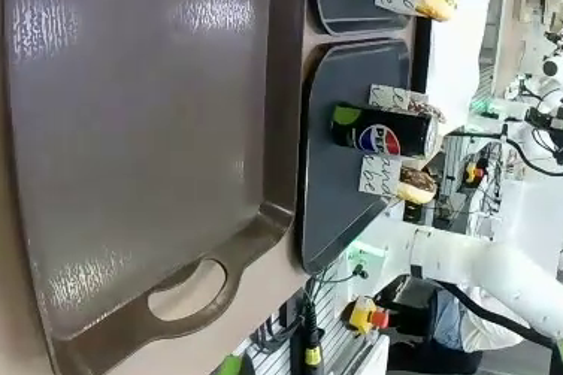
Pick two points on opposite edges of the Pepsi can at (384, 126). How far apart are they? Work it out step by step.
Physical span ≈ 4.8 cm
Endpoints: (381, 153), (386, 110)
Span in pixels = √((386 − 381)² + (153 − 110)²) = 43 px
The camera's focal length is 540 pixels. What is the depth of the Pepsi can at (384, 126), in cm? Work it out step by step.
Depth = focal length × physical span ÷ span in pixels = 540 × 4.8 ÷ 43 = 60.3 cm
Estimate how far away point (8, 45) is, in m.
0.214
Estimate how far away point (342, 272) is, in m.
1.177
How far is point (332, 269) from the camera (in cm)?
114.2
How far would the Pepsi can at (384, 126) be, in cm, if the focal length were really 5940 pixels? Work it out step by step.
Depth = focal length × physical span ÷ span in pixels = 5940 × 4.8 ÷ 43 = 663.1 cm
